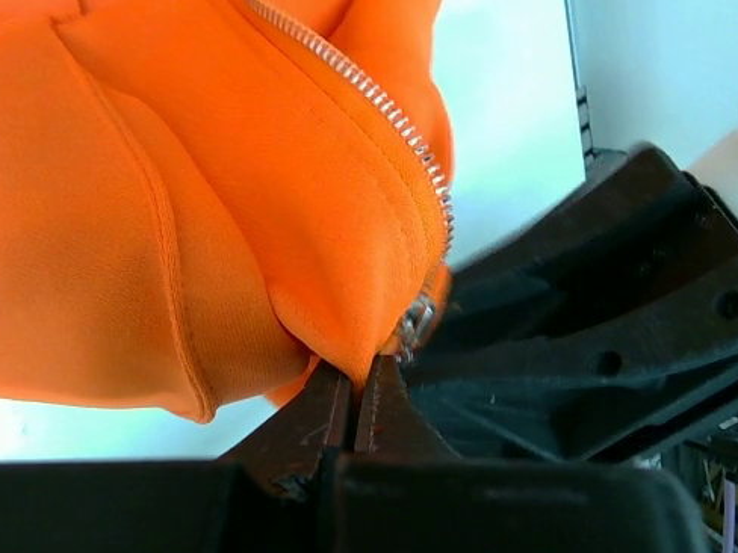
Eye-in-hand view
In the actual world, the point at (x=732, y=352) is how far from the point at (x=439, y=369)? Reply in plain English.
They're about 0.075 m apart.
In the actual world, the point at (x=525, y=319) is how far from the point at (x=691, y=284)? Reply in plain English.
They're about 0.050 m apart.
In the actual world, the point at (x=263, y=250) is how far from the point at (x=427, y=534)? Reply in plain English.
They're about 0.117 m apart.
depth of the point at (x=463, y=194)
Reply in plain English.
Maybe 0.500 m.
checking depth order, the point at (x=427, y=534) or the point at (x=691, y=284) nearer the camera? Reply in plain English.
The point at (x=427, y=534).
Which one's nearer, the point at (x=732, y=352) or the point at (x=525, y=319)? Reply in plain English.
Pretty sure it's the point at (x=732, y=352).
